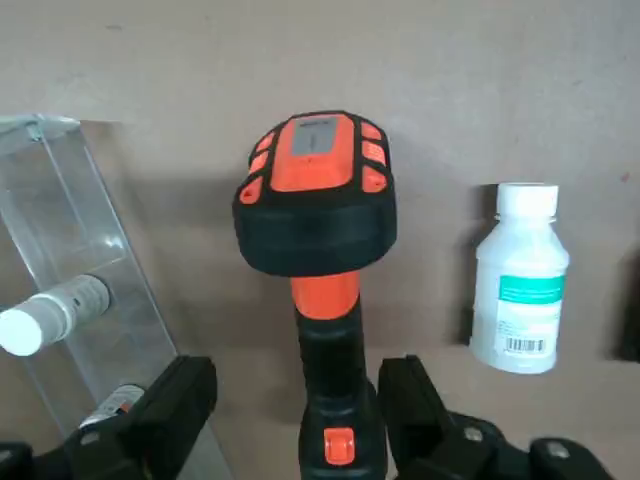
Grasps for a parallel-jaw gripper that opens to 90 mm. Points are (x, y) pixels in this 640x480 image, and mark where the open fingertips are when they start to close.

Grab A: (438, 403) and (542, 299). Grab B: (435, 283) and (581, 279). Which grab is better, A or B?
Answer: B

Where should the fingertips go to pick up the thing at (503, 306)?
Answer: [[434, 271], [582, 272]]

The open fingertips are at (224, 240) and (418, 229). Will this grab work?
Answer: Yes

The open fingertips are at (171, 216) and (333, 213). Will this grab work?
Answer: No

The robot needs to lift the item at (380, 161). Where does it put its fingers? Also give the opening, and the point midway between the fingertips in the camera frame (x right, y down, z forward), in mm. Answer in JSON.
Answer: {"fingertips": [[315, 104], [321, 299]], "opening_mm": 87, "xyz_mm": [-2, -16, 171]}

